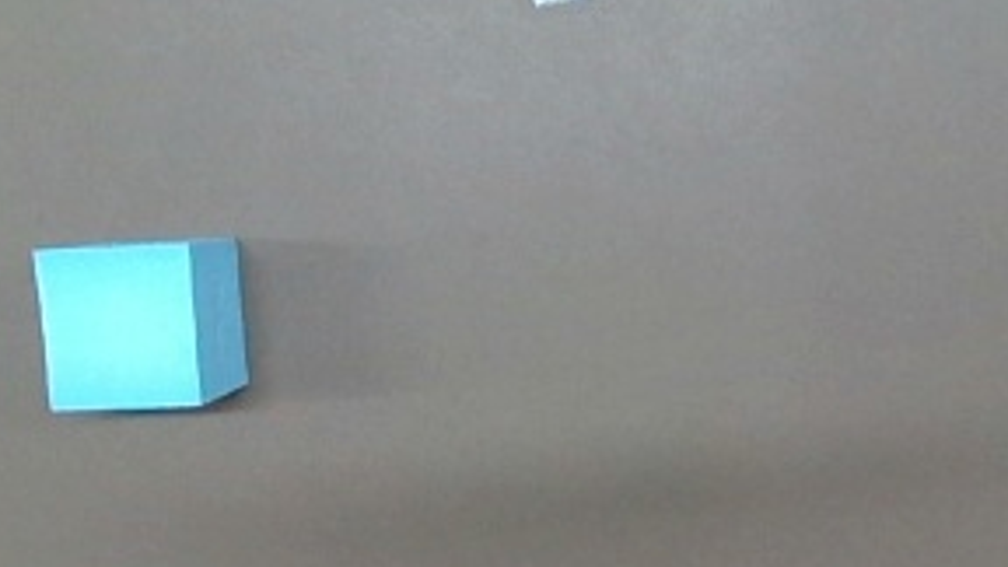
Prompt: I want to know how far the blue block near 145,330 is from the camera. Answer in mm.
Response: The scene depth at the blue block near 145,330 is 497 mm.

Prompt: Is the width of the blue block near 145,330 above 38 mm?
Response: Yes

